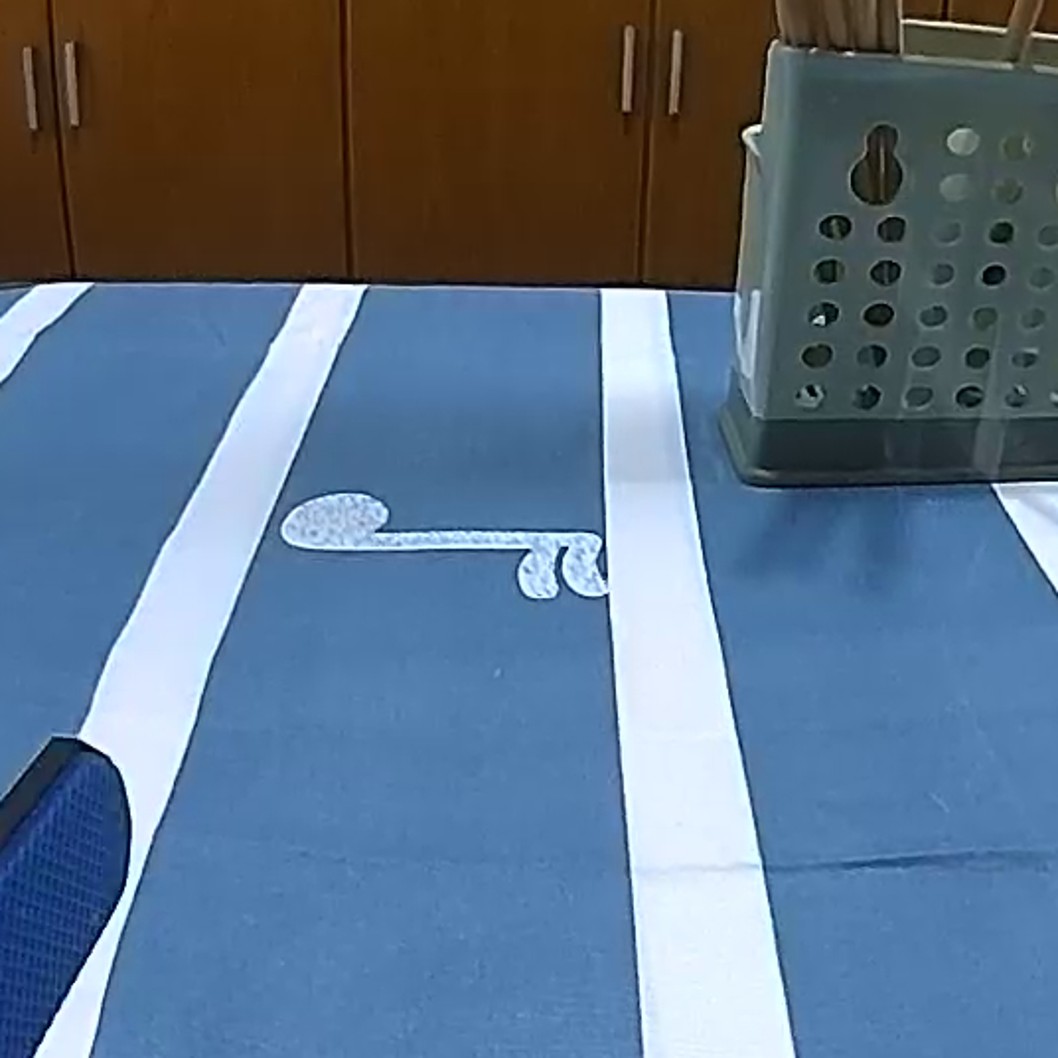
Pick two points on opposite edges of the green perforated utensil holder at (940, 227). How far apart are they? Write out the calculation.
Physical size ≈ 15.6 cm
Opposite edges: (930, 480), (972, 26)
Apparent size = √((972 − 930)² + (480 − 26)²) = 456 px
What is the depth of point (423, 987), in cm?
21.2
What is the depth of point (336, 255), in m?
1.533
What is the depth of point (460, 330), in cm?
49.3
